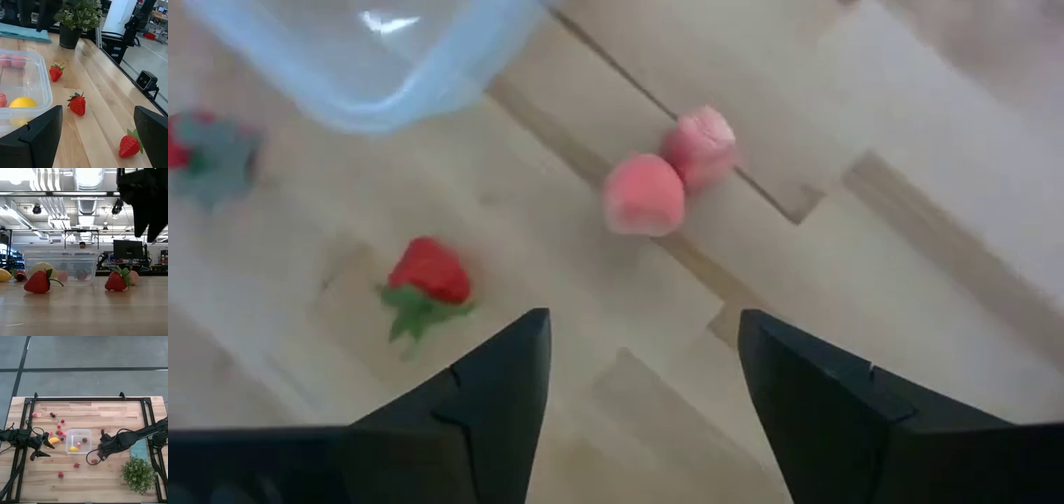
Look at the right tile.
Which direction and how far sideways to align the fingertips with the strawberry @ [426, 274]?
Around 86 millimetres left.

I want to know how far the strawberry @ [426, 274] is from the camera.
It's roughly 185 millimetres from the lens.

